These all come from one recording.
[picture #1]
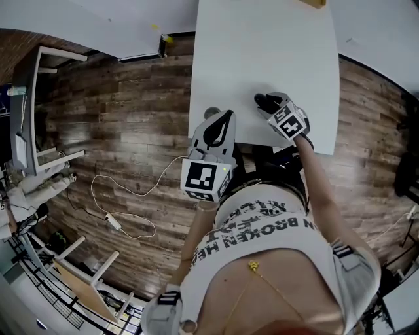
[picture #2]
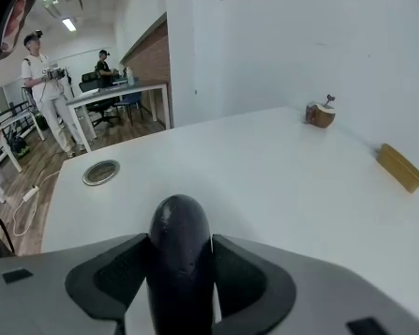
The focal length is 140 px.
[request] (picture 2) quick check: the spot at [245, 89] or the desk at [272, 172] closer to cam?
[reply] desk at [272, 172]
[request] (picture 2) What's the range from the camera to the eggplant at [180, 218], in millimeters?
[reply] 97
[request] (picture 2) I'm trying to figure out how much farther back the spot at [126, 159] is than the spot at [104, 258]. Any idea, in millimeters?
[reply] 178
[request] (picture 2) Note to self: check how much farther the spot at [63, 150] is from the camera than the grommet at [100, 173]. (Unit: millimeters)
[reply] 1484
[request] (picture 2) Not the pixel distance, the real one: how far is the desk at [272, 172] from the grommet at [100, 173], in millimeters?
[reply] 290
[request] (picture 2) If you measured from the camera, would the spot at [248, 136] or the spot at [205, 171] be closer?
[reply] spot at [205, 171]
